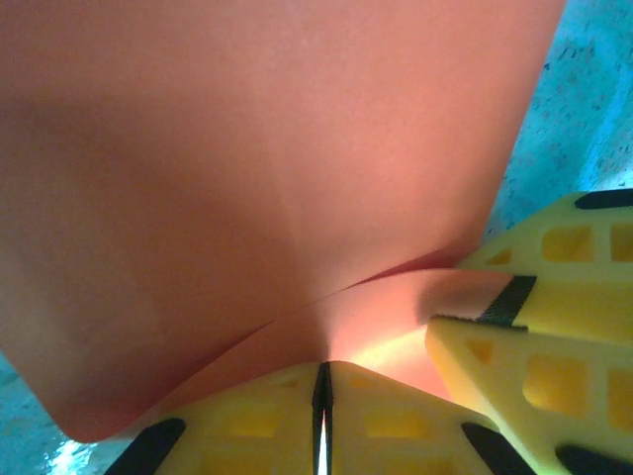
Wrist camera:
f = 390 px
far object the spot at (526, 232) vs the spot at (215, 218) = spot at (526, 232)
camera depth of the spot at (210, 388) (centimetres) = 7
depth of the spot at (408, 140) (centimetres) = 7
the spot at (514, 102) depth (from camera) (centimetres) = 8
the spot at (425, 133) depth from viewpoint (centimetres) = 7
